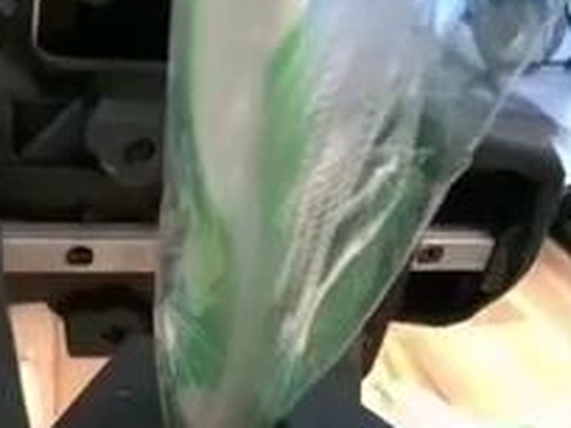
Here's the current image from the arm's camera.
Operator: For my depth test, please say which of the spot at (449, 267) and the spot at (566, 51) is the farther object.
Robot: The spot at (566, 51)
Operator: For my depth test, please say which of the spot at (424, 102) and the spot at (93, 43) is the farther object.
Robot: The spot at (93, 43)
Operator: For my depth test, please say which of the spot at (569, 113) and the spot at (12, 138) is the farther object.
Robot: The spot at (569, 113)
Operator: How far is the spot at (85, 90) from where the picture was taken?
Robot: 0.190 metres
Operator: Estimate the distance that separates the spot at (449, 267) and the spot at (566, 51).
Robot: 3.520 metres
